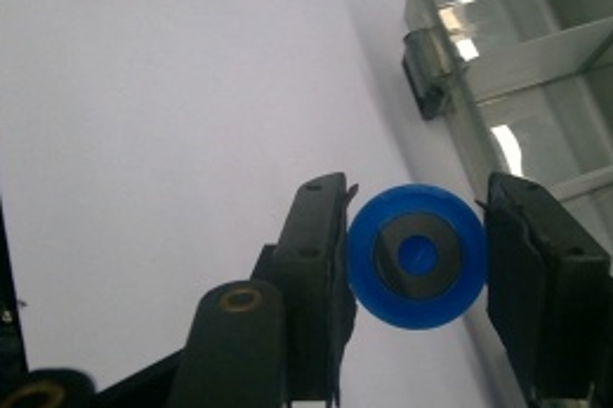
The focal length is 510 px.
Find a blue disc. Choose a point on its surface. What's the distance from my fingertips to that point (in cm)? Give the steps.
Where the fingertips would meet: pixel (412, 211), depth ≈ 11.2 cm
Blue disc: pixel (416, 234), depth ≈ 9.2 cm
Forward = object depth − fingertip depth = 9.2 − 11.2 = -2.0 cm
Right of the fingertips ≈ -0.1 cm
Down from the fingertips ≈ 0.3 cm
Total distance = √(forward² + right² + down²) = √((-2.0)² + (-0.1)² + 0.3²) = 2.0 cm
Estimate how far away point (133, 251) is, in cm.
19.0
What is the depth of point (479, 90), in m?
0.199
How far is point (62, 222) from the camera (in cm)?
19.2
